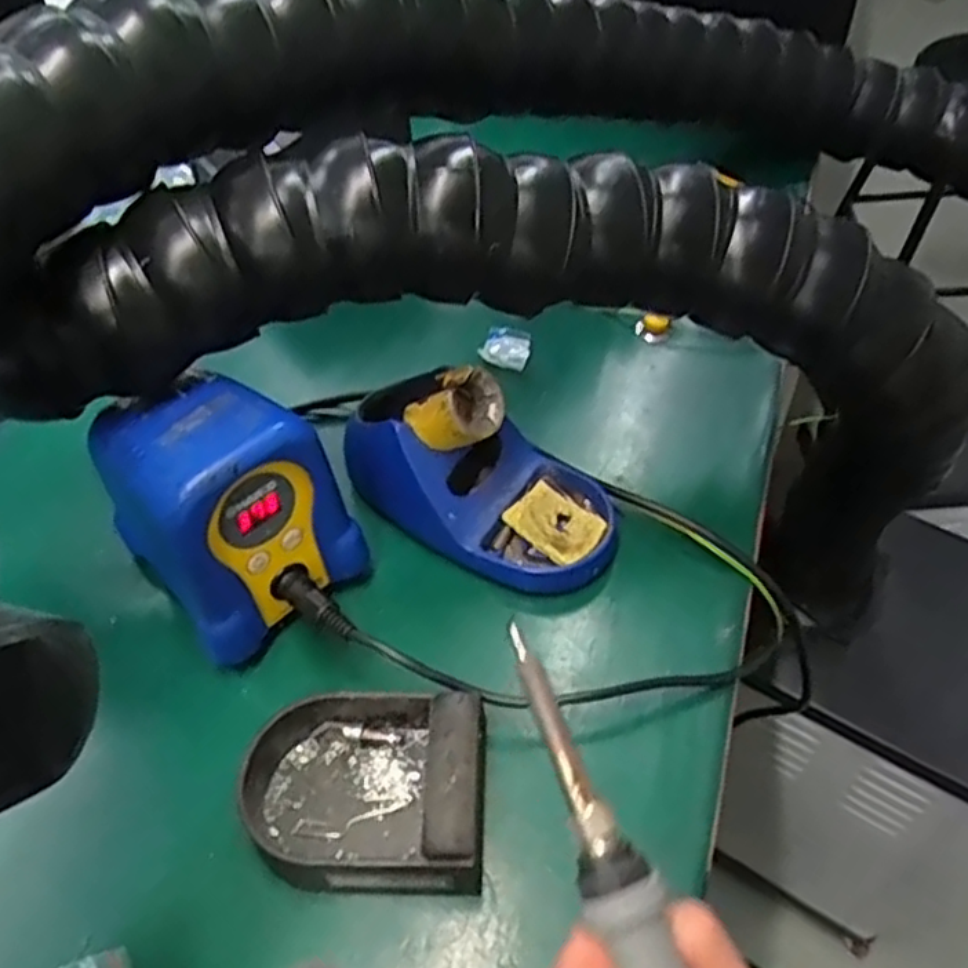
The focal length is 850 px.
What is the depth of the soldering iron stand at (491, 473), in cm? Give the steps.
Opposite edges: (382, 389), (580, 589)
Real size ~ 14.9 cm
Size in pixels = sqrt((580 - 382)**2 + (589 - 389)**2) = 281 px
Depth = focal length * real size / size in pixels = 850 * 14.9 / 281 = 45.1 cm
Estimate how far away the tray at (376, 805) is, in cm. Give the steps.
Opposite edges: (239, 793), (483, 793)
Real size ~ 10.3 cm
Size in pixels = 483 - 239 = 244 px
Depth = focal length * real size / size in pixels = 850 * 10.3 / 244 = 35.9 cm
